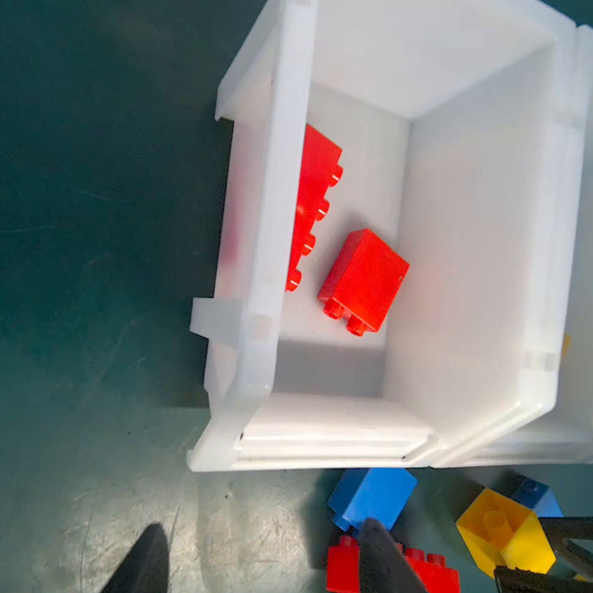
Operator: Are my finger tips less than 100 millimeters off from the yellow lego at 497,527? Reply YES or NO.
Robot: NO
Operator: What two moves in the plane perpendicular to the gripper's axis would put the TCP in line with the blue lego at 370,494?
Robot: The sideways and vertical offset from the gripper's axis to the blue lego at 370,494 is 57 millimeters right and 85 millimeters down.
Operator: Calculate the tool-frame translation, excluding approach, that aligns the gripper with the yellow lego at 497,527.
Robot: The gripper should go 140 millimeters right and 124 millimeters down.
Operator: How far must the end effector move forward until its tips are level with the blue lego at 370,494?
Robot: I'd say 81 millimeters.
